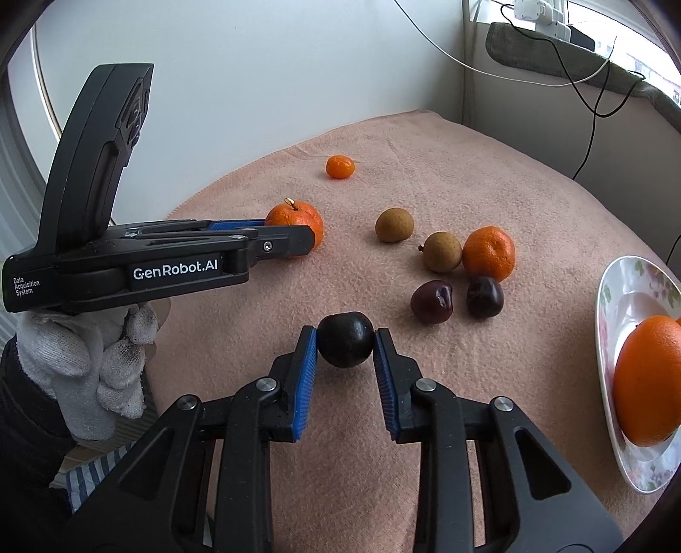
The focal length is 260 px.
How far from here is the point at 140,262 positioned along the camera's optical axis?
70mm

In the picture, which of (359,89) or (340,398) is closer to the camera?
(340,398)

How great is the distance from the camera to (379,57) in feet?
0.903

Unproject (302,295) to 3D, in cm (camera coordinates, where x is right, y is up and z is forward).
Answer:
(-2.5, -1.7, 16.5)

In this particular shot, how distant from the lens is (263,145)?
278 millimetres

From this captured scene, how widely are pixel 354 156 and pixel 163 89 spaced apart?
22.7 centimetres

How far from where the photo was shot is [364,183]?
0.806 feet

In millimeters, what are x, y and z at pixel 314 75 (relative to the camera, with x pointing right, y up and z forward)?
(-34, 233, 251)

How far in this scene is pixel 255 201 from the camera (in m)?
0.245

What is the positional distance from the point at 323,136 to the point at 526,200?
0.837 feet

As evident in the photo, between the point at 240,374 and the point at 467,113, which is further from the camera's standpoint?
the point at 467,113

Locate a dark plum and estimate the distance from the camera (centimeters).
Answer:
[345,345], 11.0 centimeters

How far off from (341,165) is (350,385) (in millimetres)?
201

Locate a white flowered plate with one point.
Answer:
(613,289)

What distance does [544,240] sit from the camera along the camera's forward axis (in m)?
0.169

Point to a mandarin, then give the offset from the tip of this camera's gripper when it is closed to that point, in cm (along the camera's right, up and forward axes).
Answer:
(488,253), offset (8.7, 4.5, 1.1)

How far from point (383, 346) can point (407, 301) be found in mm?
57

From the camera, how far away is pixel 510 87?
307mm

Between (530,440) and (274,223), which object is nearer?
(530,440)

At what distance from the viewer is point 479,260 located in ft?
0.471
